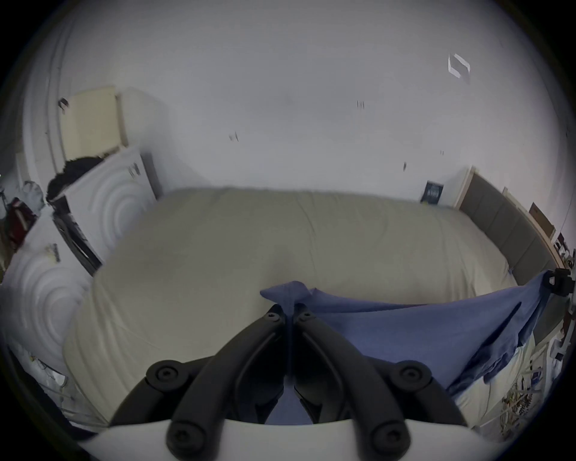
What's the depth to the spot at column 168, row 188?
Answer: Its depth is about 1022 mm.
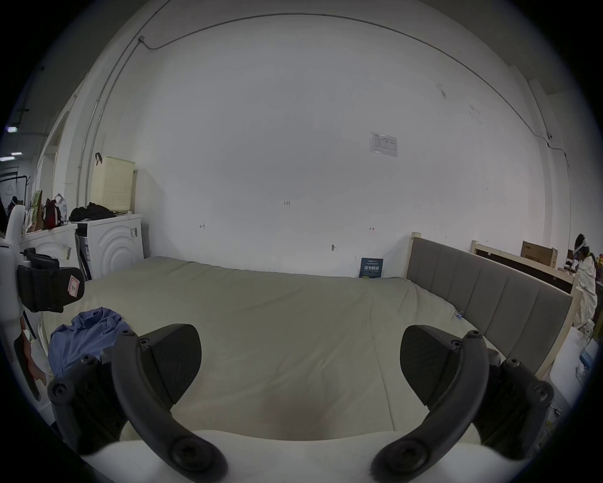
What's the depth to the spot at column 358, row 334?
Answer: Its depth is about 570 mm.
